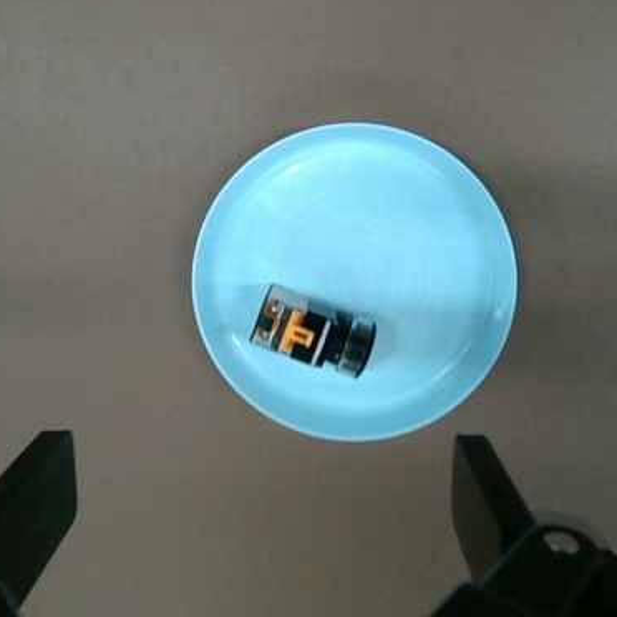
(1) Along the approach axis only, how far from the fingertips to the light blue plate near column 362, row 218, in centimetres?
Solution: 21.9 cm more.
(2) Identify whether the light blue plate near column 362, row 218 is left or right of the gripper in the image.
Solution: Pretty sure it's right.
